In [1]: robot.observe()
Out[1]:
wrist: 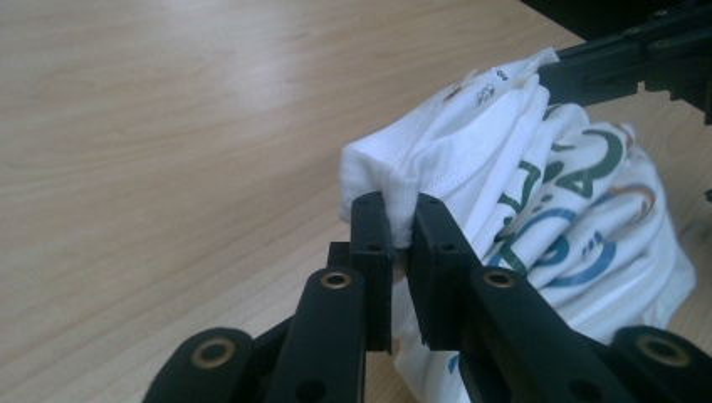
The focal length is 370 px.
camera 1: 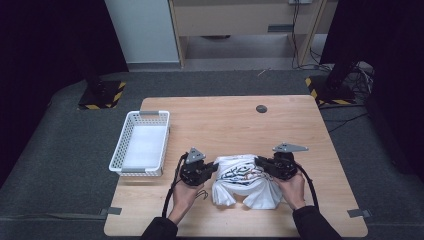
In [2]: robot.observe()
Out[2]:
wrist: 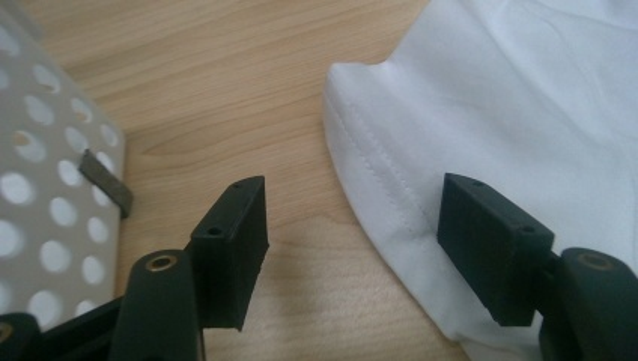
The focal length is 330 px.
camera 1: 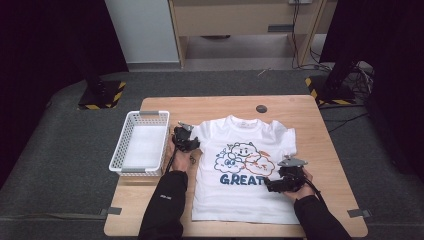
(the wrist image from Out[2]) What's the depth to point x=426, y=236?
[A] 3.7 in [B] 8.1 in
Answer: [A]
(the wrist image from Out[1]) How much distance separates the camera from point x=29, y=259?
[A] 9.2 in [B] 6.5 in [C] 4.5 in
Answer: [B]
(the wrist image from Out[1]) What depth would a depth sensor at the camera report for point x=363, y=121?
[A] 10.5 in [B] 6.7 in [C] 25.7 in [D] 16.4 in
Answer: [A]
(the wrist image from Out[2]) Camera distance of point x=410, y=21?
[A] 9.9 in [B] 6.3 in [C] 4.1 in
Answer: [B]
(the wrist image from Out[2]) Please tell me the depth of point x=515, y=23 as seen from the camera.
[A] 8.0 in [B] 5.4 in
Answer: [B]
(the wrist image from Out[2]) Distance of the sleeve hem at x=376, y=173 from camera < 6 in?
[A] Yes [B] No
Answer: [A]
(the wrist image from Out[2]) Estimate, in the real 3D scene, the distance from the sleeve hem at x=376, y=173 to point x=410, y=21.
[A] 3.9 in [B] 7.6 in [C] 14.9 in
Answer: [A]
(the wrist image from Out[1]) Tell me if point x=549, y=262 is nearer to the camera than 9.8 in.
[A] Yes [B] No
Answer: [A]
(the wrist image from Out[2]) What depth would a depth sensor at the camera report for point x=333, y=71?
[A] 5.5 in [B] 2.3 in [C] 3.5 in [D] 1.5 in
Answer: [A]
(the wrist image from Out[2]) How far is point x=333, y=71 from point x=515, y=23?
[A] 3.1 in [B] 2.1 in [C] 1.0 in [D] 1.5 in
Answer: [A]
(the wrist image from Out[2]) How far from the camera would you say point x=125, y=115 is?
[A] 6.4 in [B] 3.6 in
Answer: [A]
